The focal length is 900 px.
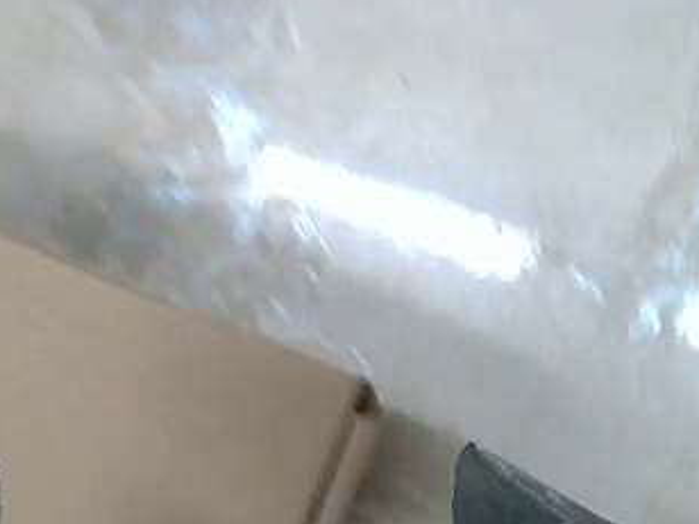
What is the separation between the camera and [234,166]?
0.309 m

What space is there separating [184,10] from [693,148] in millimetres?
183

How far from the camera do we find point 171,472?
214 mm

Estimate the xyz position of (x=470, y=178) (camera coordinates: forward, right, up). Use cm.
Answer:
(27.3, 3.5, 2.4)

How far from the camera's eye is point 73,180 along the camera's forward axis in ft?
1.117

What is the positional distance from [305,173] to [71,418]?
4.70 inches

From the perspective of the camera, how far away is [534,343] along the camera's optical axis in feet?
0.834

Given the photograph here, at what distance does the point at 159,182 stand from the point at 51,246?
55mm

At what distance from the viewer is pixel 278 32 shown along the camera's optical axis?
0.314 m

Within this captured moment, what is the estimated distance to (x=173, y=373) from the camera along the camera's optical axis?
216 mm

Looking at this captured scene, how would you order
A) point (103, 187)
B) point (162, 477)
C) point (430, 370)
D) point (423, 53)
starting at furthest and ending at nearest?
point (103, 187), point (423, 53), point (430, 370), point (162, 477)

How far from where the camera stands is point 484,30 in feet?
0.924

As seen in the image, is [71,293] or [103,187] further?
[103,187]

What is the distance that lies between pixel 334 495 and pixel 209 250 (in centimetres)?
12.0

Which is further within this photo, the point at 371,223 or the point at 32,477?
the point at 371,223

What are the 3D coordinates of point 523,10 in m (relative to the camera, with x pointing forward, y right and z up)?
(0.278, 0.049, 0.073)

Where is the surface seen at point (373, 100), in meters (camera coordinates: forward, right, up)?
(0.292, 0.006, 0.050)

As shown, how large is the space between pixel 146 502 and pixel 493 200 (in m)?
0.131

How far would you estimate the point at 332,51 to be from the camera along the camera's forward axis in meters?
0.303

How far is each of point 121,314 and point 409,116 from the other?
0.116 metres

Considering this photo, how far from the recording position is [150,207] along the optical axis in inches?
12.68

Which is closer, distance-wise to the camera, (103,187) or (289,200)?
(289,200)

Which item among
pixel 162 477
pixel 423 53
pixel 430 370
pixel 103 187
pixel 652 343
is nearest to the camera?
pixel 162 477
